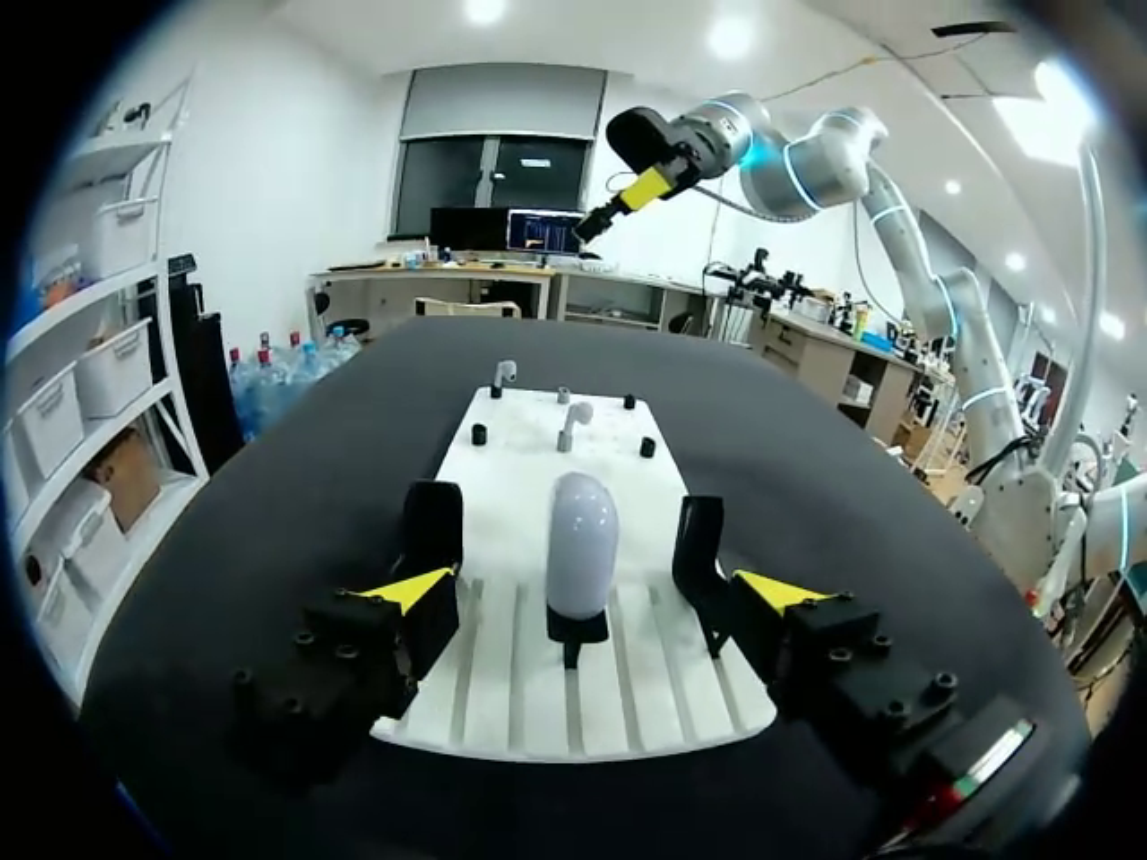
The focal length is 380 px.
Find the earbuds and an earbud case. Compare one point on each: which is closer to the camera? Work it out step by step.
Earbuds: pixel (574, 414), depth: about 25.7 cm
Earbud case: pixel (583, 534), depth: about 11.7 cm
Depths: 11.7 < 25.7
Answer: earbud case
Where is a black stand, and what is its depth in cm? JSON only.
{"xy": [570, 631], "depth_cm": 11.5}
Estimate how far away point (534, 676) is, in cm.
11.9
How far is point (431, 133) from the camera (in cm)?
201.4
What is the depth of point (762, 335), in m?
1.965
